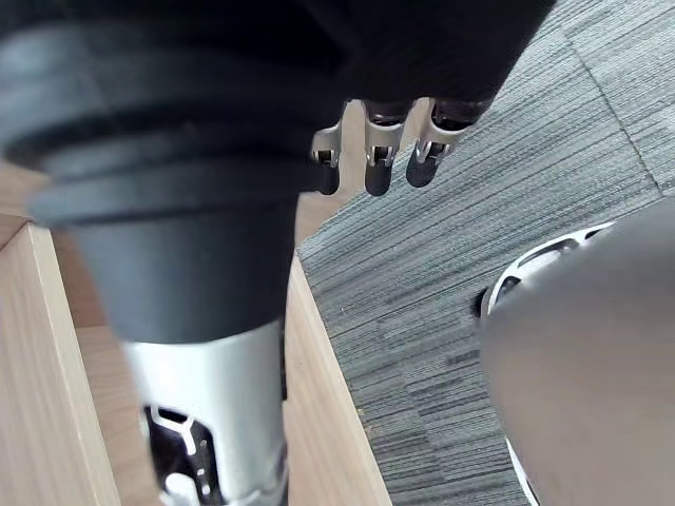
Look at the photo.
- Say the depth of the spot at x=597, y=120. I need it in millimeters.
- 467 millimeters or so.
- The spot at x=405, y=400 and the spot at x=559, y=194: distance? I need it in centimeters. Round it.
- Just about 44 centimeters.
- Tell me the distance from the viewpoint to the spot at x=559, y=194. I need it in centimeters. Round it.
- 49 centimeters from the camera.
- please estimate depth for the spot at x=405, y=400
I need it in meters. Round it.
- Its depth is about 0.60 meters.
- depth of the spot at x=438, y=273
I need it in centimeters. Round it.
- Roughly 58 centimeters from the viewpoint.
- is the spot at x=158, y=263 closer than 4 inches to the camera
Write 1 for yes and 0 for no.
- 1
